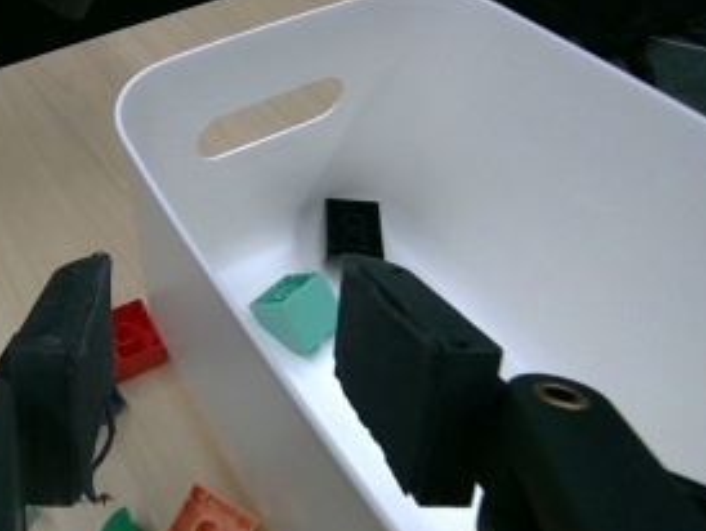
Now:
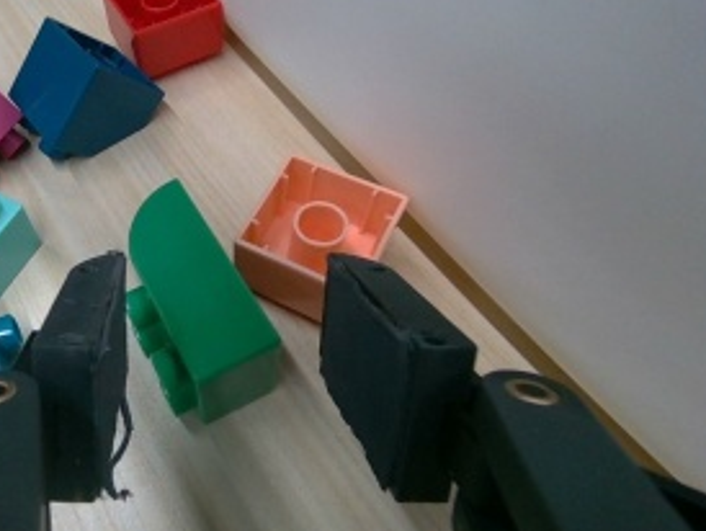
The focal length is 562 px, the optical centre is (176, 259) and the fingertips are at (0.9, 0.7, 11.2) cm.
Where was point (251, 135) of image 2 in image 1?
[179, 432]
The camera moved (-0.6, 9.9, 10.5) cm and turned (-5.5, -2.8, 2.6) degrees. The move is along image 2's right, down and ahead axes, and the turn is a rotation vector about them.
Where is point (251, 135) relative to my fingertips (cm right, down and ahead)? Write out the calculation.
Match in image 1: (179, 432)
Lens distortion: small
Without the rotation = (179, 432) rotated by (5.5, 2.8, -2.6) degrees = (213, 374)
Parallax in y = 374 - 135 = 239 px
Pixels from centre = 374 - 259 = 115 px
Depth = (focal length * move down - pixels from centre * move ahead) / parallax = (562 * 9.9 - 115 * 10.5) / 239 = (5563.8 - 1207.5) / 239 = 4356.3 / 239 = 18.2 cm
Right of the camera = (x - centre x) * depth / focal length = (251 - 176) * 18.2 / 562 = 2.4 cm
Down from the camera = (y - centre y) * depth / focal length = (135 - 259) * 18.2 / 562 = -4.0 cm
Offset = (right, down, depth) - fingertips = (2.4, -4.0, 18.2) - (0.9, 0.7, 11.2) = (1.5, -4.7, 7.0) cm
Between the fingers? no
